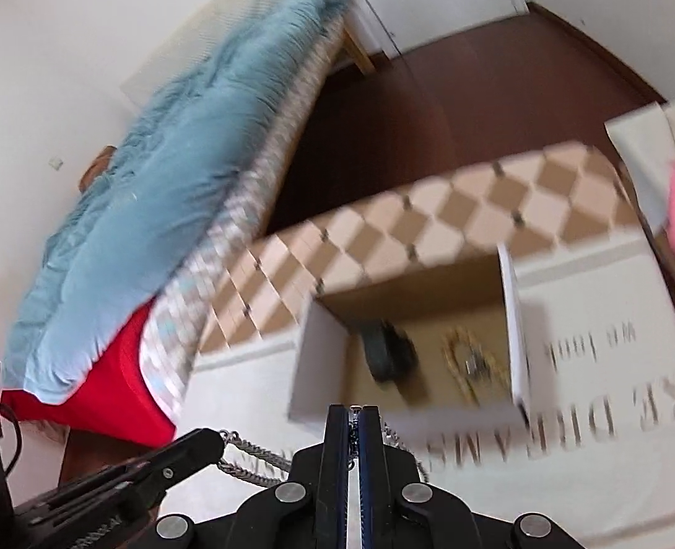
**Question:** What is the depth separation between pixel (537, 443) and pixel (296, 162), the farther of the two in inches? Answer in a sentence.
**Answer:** Relative to pixel (537, 443), pixel (296, 162) is further back by 62.3 inches.

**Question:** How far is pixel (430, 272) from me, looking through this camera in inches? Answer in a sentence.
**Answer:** In camera coordinates, pixel (430, 272) has a depth of 11.9 inches.

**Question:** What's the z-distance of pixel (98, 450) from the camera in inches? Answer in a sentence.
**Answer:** Judging by eye, pixel (98, 450) is 52.8 inches from the camera.

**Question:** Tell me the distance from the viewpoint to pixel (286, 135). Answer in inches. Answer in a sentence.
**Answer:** The camera sees pixel (286, 135) at a depth of 37.4 inches.

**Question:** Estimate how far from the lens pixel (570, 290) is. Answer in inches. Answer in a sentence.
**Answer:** The photo places pixel (570, 290) at a depth of 11.2 inches.

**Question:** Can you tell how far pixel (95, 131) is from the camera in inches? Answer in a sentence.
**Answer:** The distance from the camera to pixel (95, 131) is 84.1 inches.

